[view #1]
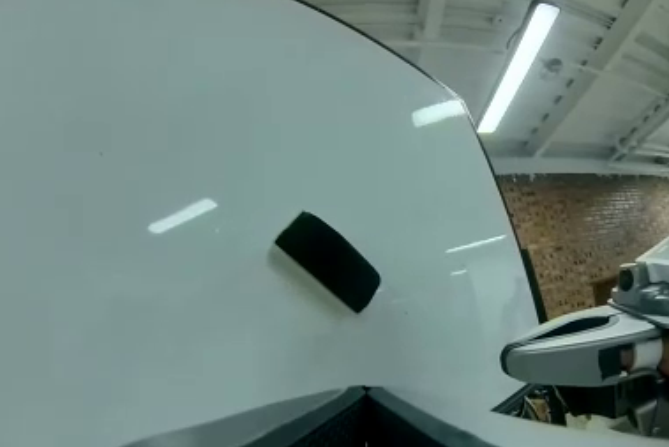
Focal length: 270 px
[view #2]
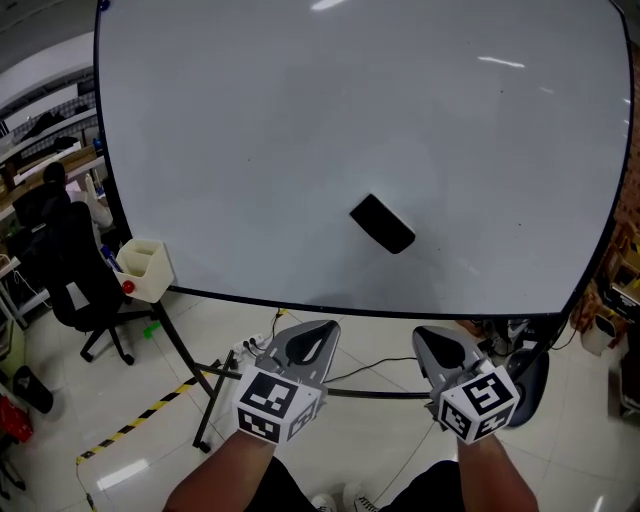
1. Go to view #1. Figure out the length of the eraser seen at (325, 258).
12.1 centimetres.
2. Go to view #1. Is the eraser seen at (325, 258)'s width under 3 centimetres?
No.
